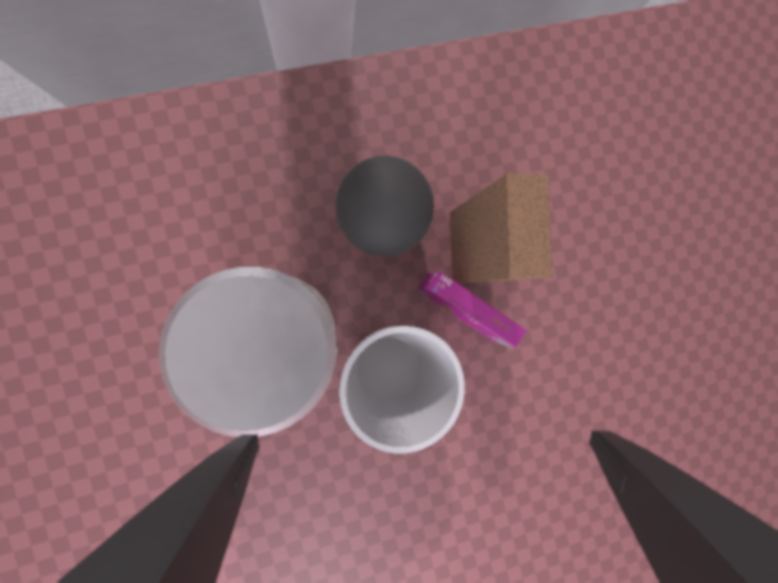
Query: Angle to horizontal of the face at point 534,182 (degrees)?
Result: 2°
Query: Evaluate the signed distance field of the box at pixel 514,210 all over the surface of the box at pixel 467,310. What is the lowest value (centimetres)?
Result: 0.5 centimetres
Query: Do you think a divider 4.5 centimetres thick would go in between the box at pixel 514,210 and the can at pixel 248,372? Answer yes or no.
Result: Yes
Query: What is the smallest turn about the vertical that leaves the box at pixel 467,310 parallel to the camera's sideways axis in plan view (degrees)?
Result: 33°
